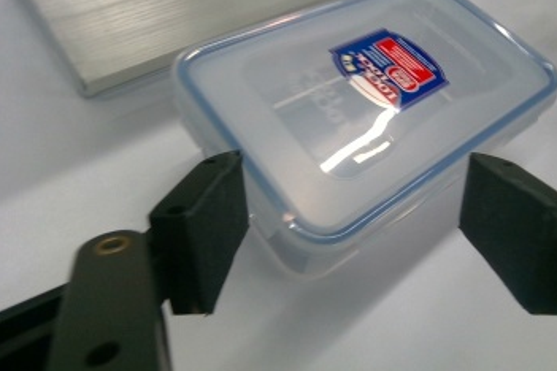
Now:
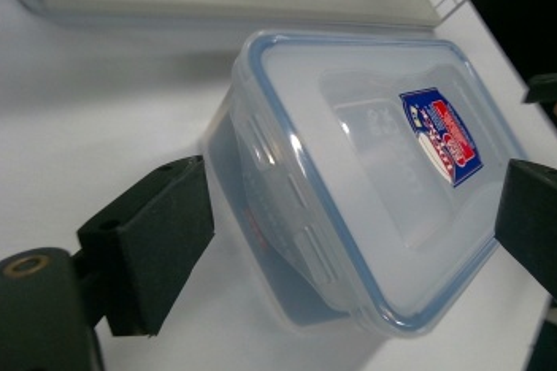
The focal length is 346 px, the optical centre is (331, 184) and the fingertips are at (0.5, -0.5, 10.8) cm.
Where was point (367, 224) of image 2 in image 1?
[283, 164]
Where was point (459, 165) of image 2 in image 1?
[408, 91]
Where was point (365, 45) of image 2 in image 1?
[295, 21]
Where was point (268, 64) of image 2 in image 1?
[195, 71]
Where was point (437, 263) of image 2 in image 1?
[369, 185]
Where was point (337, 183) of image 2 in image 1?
[253, 140]
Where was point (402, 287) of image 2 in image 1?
[325, 210]
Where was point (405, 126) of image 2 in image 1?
[333, 74]
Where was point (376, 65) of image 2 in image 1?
[305, 34]
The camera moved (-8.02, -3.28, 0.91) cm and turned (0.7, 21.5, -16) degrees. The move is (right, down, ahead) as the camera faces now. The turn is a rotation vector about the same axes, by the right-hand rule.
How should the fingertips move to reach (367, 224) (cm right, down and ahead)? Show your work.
Same point in image 1: (283, 164)
Lens distortion: small
Without the rotation = (283, 164) rotated by (-0.7, -21.5, 16) degrees = (146, 132)
Parallax in x = 146 - 367 = -221 px
Pixels from centre = 146 - 331 = -185 px
Depth = (focal length × move right - pixels from centre × move ahead) / parallax = (346 × (-8.02) - (-185) × 0.91) / (-221) = (-2774.92 - (-168.35)) / (-221) = -2606.57 / (-221) = 11.8 cm
Right of the camera = (x - centre x) × depth / focal length = (367 - 331) × 11.8 / 346 = 1.2 cm
Down from the camera = (y - centre y) × depth / focal length = (224 - 184) × 11.8 / 346 = 1.4 cm
Offset = (right, down, depth) - fingertips = (1.2, 1.4, 11.8) - (0.5, -0.5, 10.8) = (0.7, 1.9, 1.0) cm
Between the fingers? no
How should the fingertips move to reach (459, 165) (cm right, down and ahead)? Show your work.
Same point in image 1: (408, 91)
Lens distortion: small
Without the rotation = (408, 91) rotated by (-0.7, -21.5, 16) degrees = (300, 104)
Parallax in x = 300 - 459 = -159 px
Pixels from centre = 300 - 331 = -31 px
Depth = (focal length × move right - pixels from centre × move ahead) / parallax = (346 × (-8.02) - (-31) × 0.91) / (-159) = (-2774.92 - (-28.21)) / (-159) = -2746.71 / (-159) = 17.3 cm
Right of the camera = (x - centre x) × depth / focal length = (459 - 331) × 17.3 / 346 = 6.4 cm
Down from the camera = (y - centre y) × depth / focal length = (165 - 184) × 17.3 / 346 = -0.9 cm
Offset = (right, down, depth) - fingertips = (6.4, -0.9, 17.3) - (0.5, -0.5, 10.8) = (5.9, -0.4, 6.5) cm
Between the fingers? no
